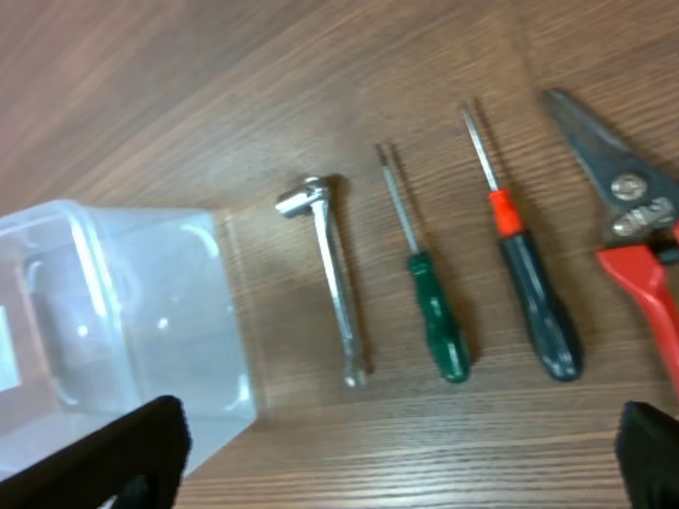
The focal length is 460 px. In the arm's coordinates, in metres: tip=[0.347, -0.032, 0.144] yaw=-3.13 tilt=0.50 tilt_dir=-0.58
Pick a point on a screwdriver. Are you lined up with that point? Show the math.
Screwdriver: pixel (552, 327)
Spot straight below the gripper: (523, 284)
Gap right in the picture ≈ 0.015 m
Gap up in the picture ≈ -0.018 m
Picture right, in the arm's axes = (cos(yaw), sin(yaw)) = (cos(-3.13), sin(-3.13)) = (-1.000, -0.012)
Picture up, in the arm's axes = (-sin(yaw), cos(yaw)) = (0.012, -1.000)
Move = gap right * picture right + gap up * picture up = 0.015 * (-1.000, -0.012) + (-0.018) * (0.012, -1.000) = (-0.015, 0.018) m
Goal = tip + move = (0.347, -0.032) + (-0.015, 0.018) = (0.332, -0.014) m
Length of the move = sqrt((-0.015)^2 + 0.018^2) = 0.023 m
Lined up (within 0.02 m)? 0.023 >= 0.02, so no
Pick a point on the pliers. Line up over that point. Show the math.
Pliers: pixel (668, 228)
Spot straight below the gripper: (523, 284)
Gap right in the picture ≈ 0.059 m
Gap up in the picture ≈ 0.030 m
Picture right, in the arm's axes = (cos(yaw), sin(yaw)) = (cos(-3.13), sin(-3.13)) = (-1.000, -0.012)
Picture up, in the arm's axes = (-sin(yaw), cos(yaw)) = (0.012, -1.000)
Move = gap right * picture right + gap up * picture up = 0.059 * (-1.000, -0.012) + 0.030 * (0.012, -1.000) = (-0.059, -0.031) m
Goal = tip + move = (0.347, -0.032) + (-0.059, -0.031) = (0.288, -0.063) m
Length of the move = sqrt((-0.059)^2 + (-0.031)^2) = 0.067 m
Lined up already (within 0.02 m)? 0.067 >= 0.02, so no
